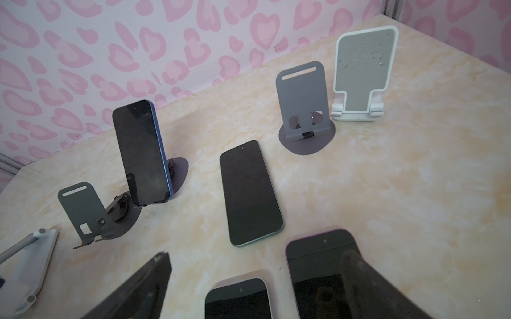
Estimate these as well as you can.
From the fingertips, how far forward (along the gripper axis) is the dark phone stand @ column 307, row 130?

about 16.7 centimetres

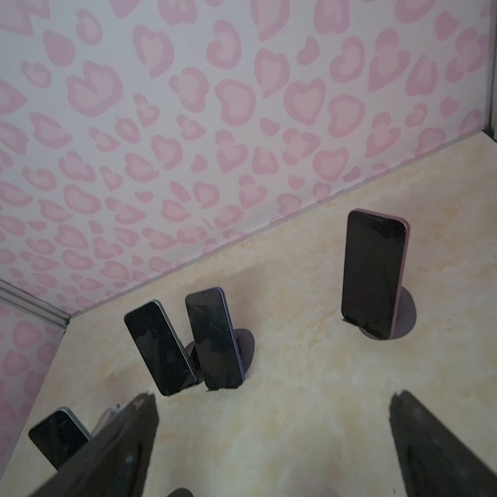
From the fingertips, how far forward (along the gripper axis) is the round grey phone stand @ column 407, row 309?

about 24.9 centimetres

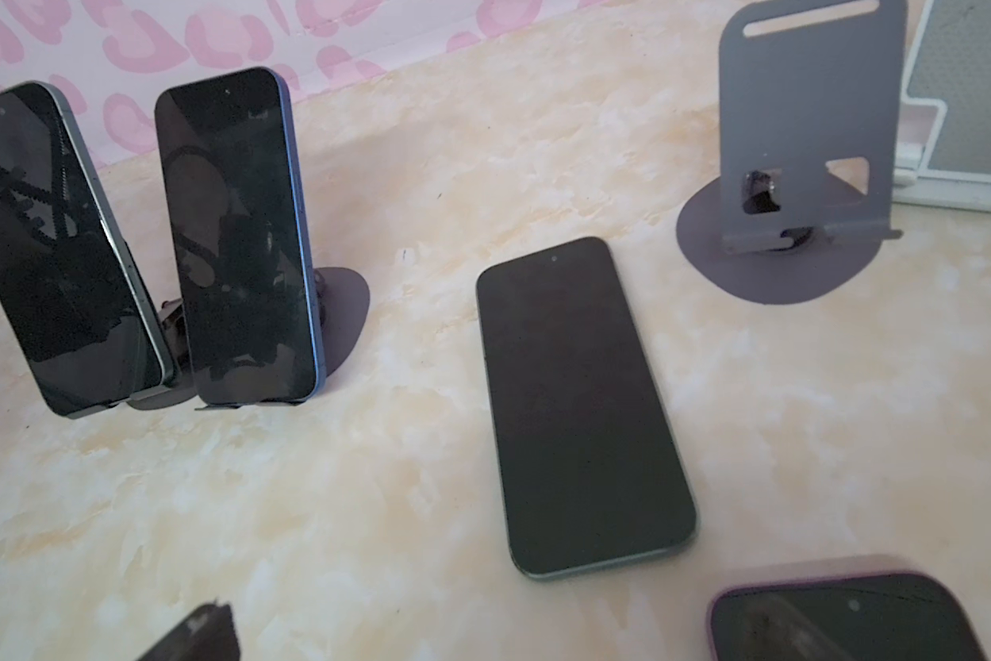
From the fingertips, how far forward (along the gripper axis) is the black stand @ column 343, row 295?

about 23.1 centimetres

